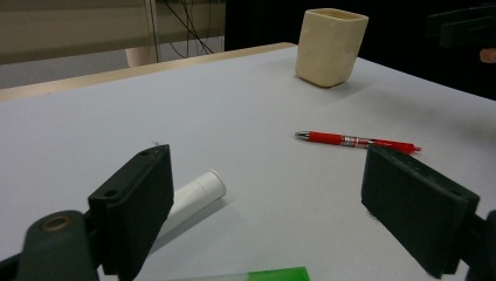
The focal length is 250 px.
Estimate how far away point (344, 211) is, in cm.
22.7
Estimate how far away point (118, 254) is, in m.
0.065
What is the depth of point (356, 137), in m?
0.307
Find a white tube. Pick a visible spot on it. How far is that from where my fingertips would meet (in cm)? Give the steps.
Where the fingertips would meet: at (269, 157), depth ~ 11.4 cm
White tube: at (204, 190), depth ~ 20.6 cm
Ahead = object depth - fingertip depth = 20.6 - 11.4 = 9.2 cm
Right of the fingertips ~ -4.5 cm
Down from the fingertips ~ 3.3 cm
Straight-line distance = sqrt(ahead**2 + right**2 + down**2) = sqrt(9.2**2 + (-4.5)**2 + 3.3**2) = 10.8 cm
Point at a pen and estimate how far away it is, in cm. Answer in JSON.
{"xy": [325, 137], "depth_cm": 30.4}
